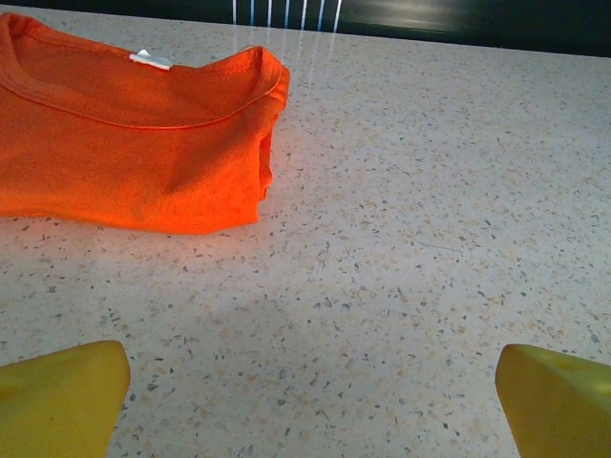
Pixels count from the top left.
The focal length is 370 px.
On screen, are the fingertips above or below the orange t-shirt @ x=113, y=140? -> below
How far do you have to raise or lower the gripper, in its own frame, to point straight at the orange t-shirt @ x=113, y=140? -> up by 0.9 inches
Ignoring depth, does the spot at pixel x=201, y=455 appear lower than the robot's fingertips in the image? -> yes
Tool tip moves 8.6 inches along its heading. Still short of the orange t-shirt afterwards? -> no
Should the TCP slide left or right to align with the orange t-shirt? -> left
